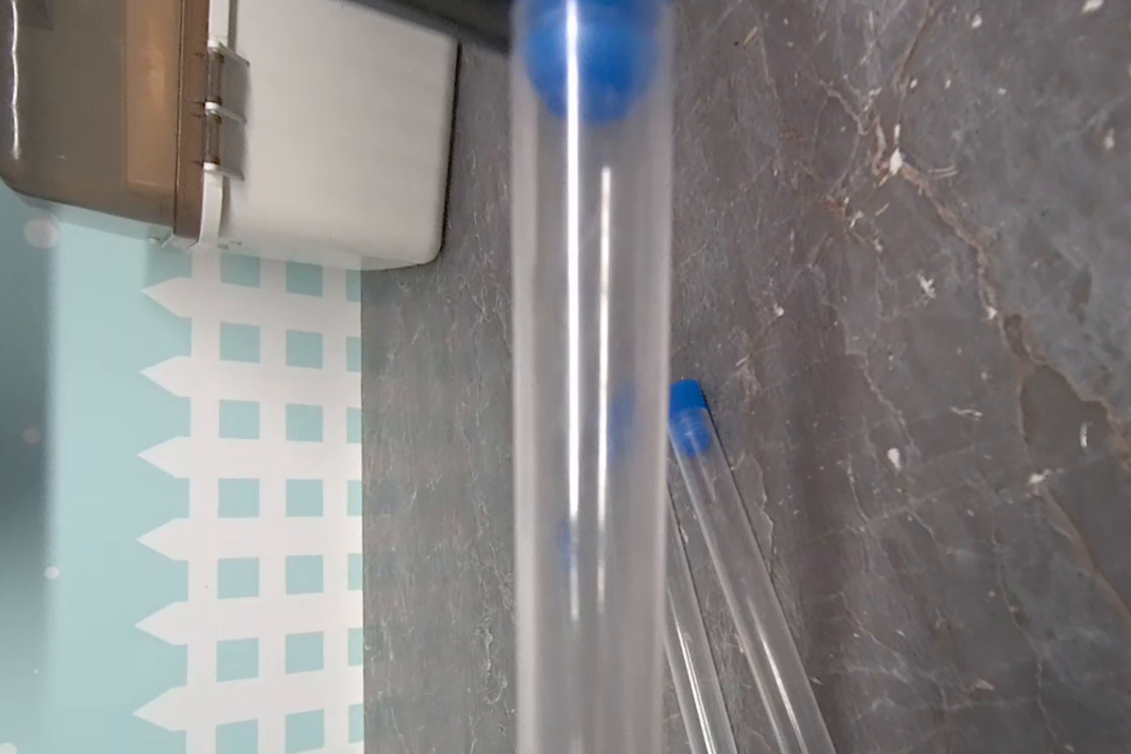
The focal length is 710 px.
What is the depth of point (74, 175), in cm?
33.8
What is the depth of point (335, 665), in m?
0.602
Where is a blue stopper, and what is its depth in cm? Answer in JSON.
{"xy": [693, 438], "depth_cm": 24.1}
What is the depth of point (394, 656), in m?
0.501
